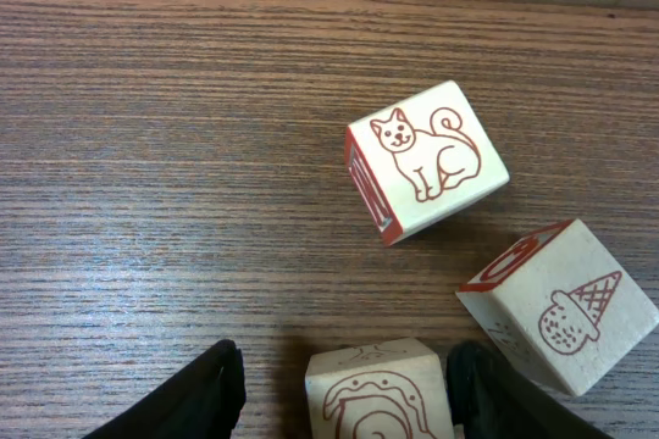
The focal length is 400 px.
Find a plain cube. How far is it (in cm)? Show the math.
Pixel: (374, 384)
Endpoints: (309, 406), (443, 385)
Size in the image = sqrt((443 - 309)^2 + (406 - 385)^2) = 136 px
Real size ≈ 3.0 cm
Distance from the camera = focal length * real size / size in the image = 400 * 3.0 / 136 = 8.8 cm
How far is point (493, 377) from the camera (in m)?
0.07
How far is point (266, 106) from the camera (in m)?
0.13
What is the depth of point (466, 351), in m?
0.09
